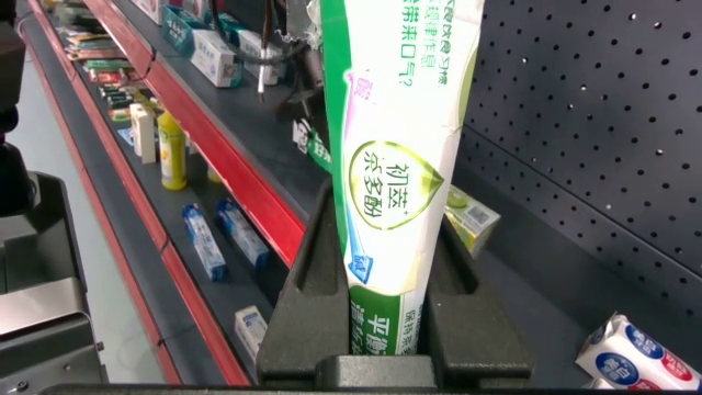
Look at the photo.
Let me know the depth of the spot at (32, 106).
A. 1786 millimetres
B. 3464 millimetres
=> A. 1786 millimetres
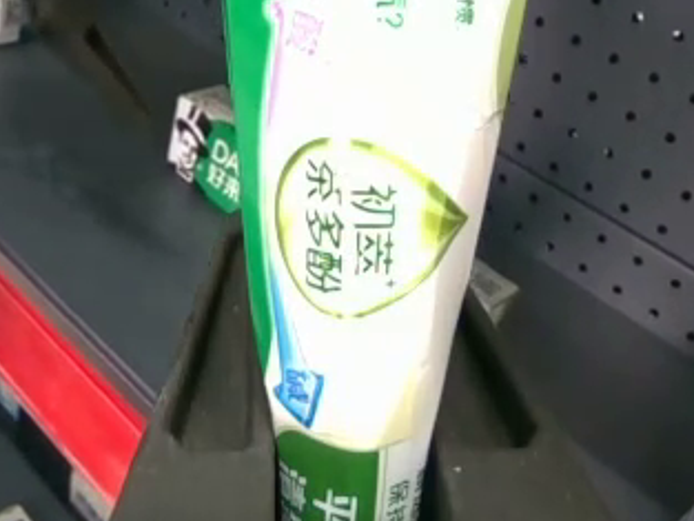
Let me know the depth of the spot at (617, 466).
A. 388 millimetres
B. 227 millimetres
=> A. 388 millimetres
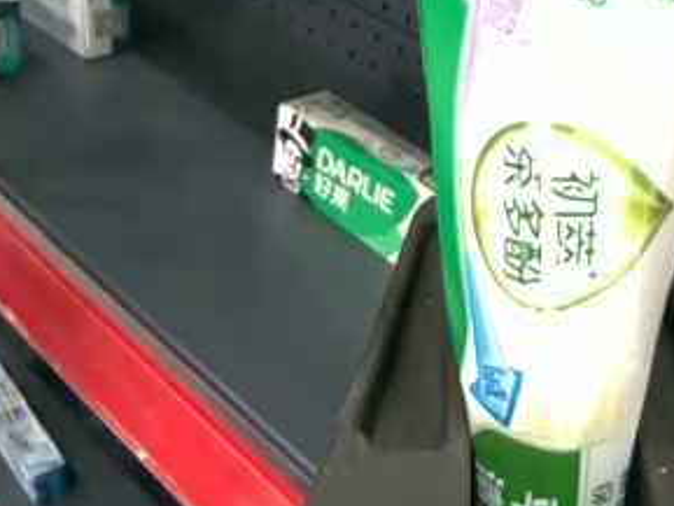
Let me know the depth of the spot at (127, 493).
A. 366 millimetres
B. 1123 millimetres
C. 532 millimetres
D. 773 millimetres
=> D. 773 millimetres
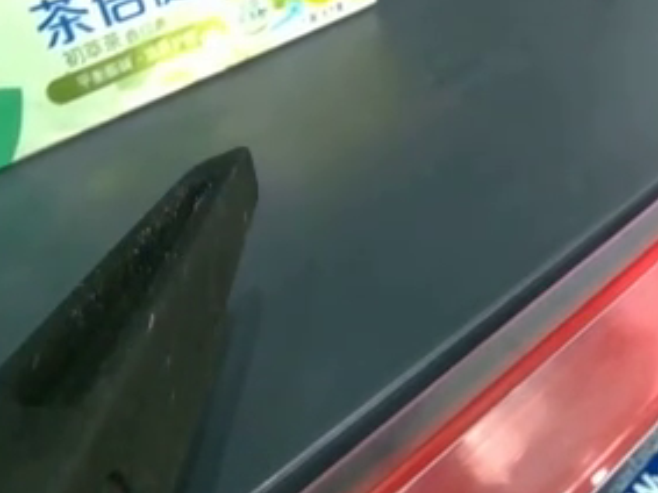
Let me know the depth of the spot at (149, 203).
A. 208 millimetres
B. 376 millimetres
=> A. 208 millimetres
